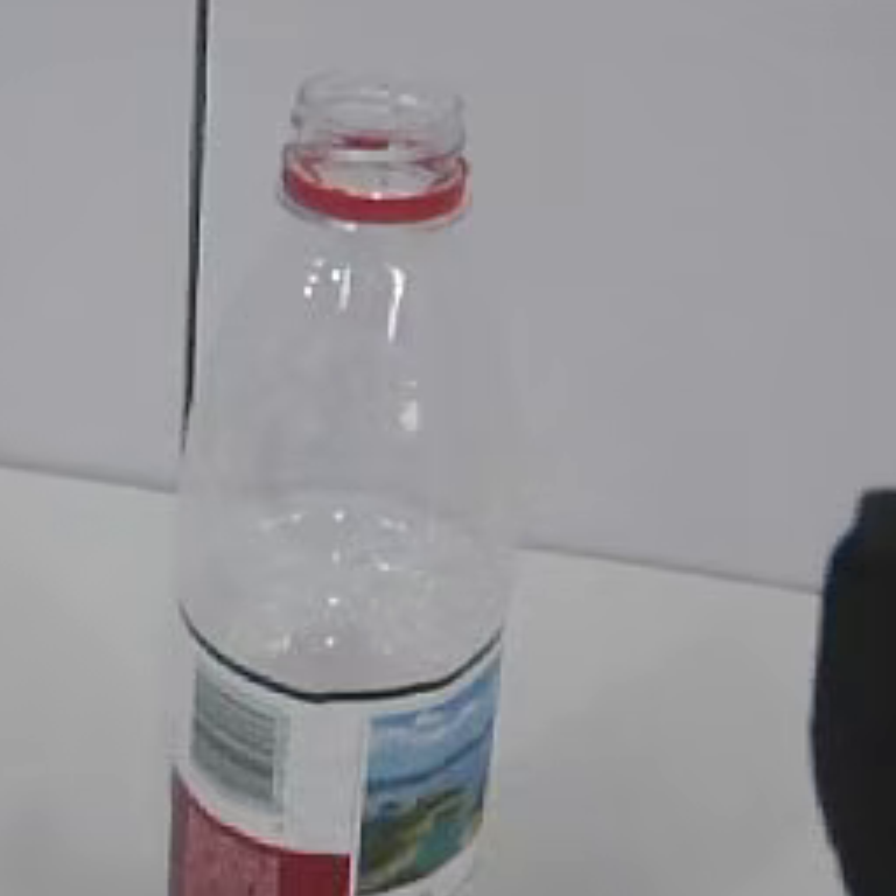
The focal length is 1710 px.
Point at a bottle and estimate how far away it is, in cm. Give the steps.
Position in the image: (348, 561)
Edge pixels: (179, 587), (508, 595)
Span in the image = √((508 - 179)² + (595 - 587)²) = 329 px
Real span ≈ 5.9 cm
Depth = focal length × real span / span in the image = 1710 × 5.9 / 329 = 30.7 cm
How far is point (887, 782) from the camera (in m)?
0.104
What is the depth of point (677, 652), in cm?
50.3
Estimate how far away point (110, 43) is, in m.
0.524
